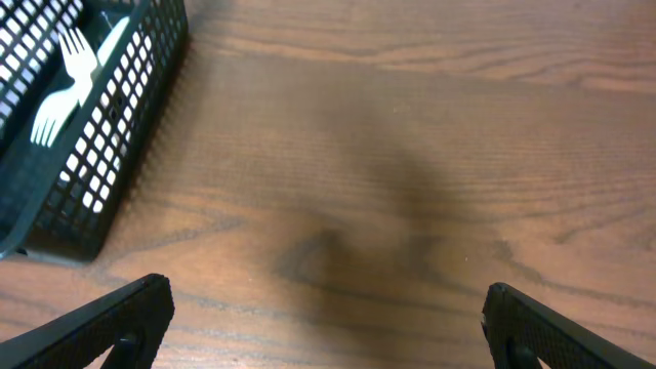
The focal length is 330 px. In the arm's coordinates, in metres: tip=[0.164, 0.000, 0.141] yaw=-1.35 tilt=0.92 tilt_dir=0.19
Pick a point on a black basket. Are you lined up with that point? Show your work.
Black basket: pixel (65, 179)
Spot straight below the gripper: (315, 338)
Offset right in the image ≈ -0.157 m
Offset up in the image ≈ 0.082 m
Image right, in the arm's axes = (cos(yaw), sin(yaw)) = (cos(-1.35), sin(-1.35)) = (0.219, -0.976)
Image up, in the arm's axes = (-sin(yaw), cos(yaw)) = (0.976, 0.219)
Move = offset right · image right + offset up · image up = -0.157 · (0.219, -0.976) + 0.082 · (0.976, 0.219) = (0.046, 0.171) m
Goal = tip + move = (0.164, 0.000) + (0.046, 0.171) = (0.210, 0.171) m
Distance to move = √(0.046² + 0.171²) = 0.177 m
Lined up (within 0.02 m)? 0.177 ≥ 0.02, so no
